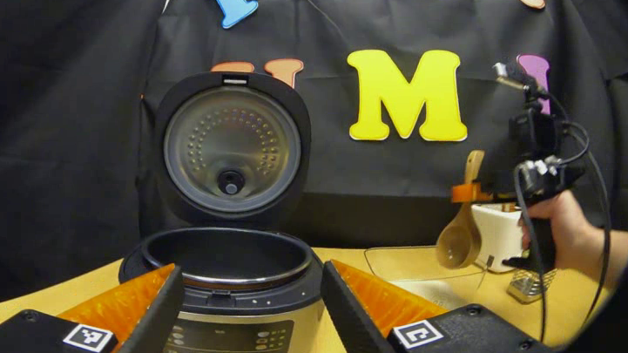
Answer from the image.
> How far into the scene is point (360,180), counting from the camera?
around 728 millimeters
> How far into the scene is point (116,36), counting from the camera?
around 675 millimeters
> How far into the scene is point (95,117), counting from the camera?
around 672 millimeters
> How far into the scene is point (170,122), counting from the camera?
around 315 millimeters
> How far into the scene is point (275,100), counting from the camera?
around 329 millimeters
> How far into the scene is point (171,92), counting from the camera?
around 298 millimeters
